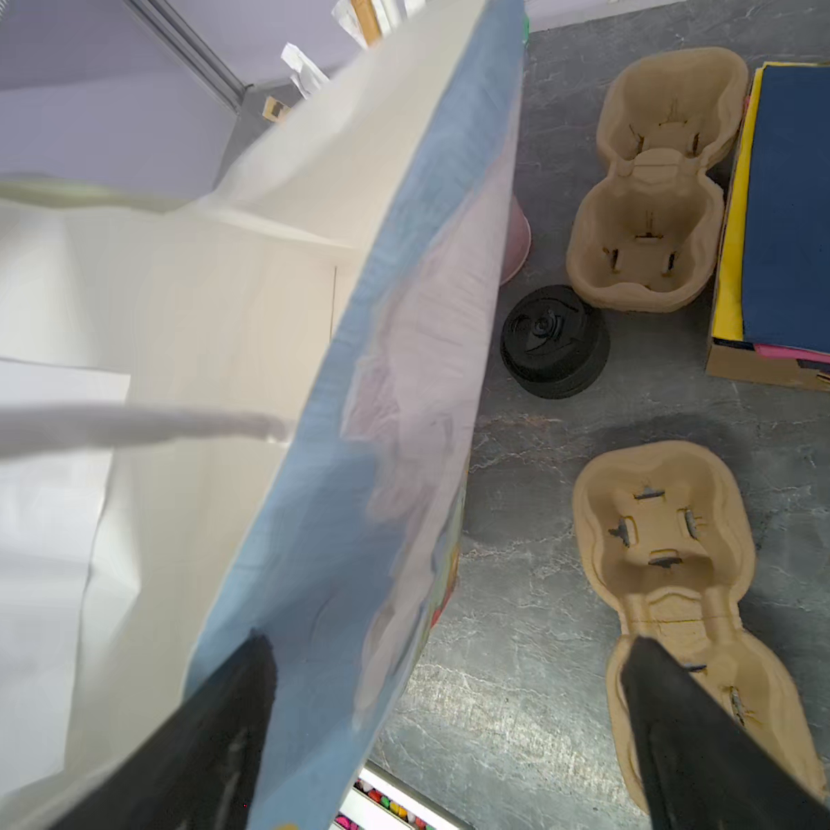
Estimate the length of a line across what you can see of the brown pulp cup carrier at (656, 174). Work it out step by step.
True size ~ 21.5 cm
Edges: (632, 310), (678, 51)
Apparent size = sqrt((678 - 632)**2 + (310 - 51)**2) = 263 px
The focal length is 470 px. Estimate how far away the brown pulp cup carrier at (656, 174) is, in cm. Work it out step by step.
Distance from the camera = focal length * true size / apparent size = 470 * 21.5 / 263 = 38.4 cm
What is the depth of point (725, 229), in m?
0.333
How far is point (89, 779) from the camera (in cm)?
19.3
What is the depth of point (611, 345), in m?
0.399
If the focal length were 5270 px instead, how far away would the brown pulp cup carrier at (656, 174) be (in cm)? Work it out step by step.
Distance from the camera = focal length * true size / apparent size = 5270 * 21.5 / 263 = 430.8 cm
